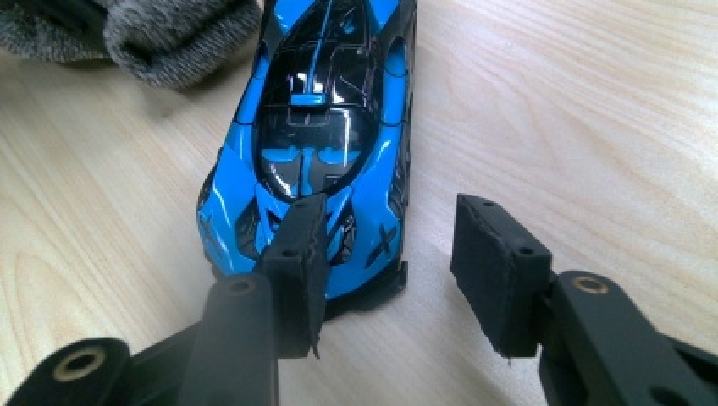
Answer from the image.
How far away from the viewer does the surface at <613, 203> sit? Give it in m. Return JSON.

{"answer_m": 0.126}

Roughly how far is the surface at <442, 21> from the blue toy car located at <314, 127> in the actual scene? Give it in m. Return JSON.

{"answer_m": 0.103}

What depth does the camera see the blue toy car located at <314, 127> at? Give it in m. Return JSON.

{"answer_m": 0.123}

